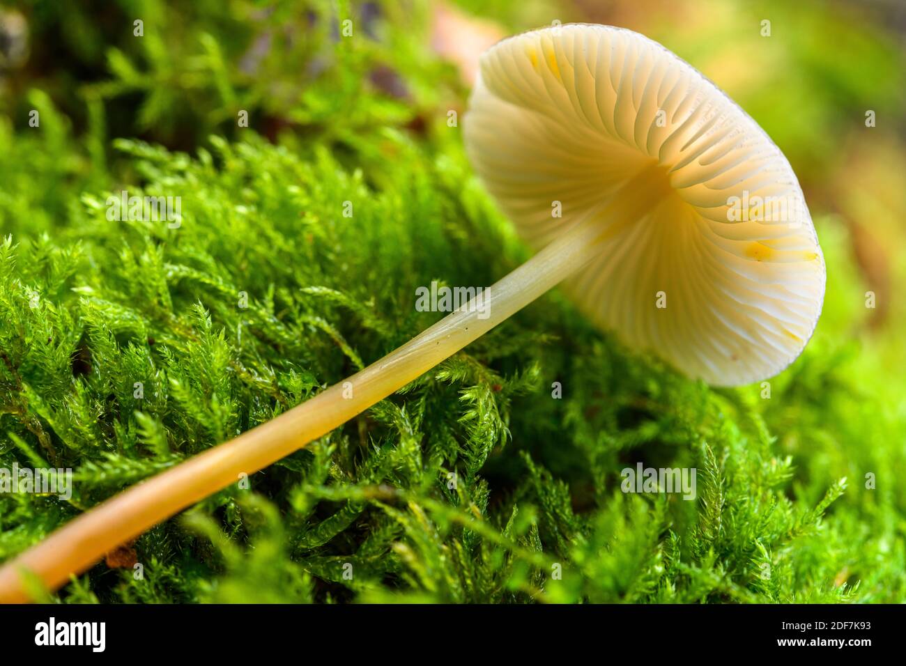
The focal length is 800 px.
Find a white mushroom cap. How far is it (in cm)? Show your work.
Pixel: (651, 196)
Opposite edges: (502, 42), (801, 349)
Size in the image = √((801 − 502)² + (349 − 42)²) = 429 px
True size ≈ 2.4 cm
Distance from the camera = focal length × true size / size in the image = 800 × 2.4 / 429 = 4.5 cm
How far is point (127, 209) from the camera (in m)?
0.049
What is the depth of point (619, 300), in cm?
5.3
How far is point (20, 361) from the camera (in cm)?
4.0
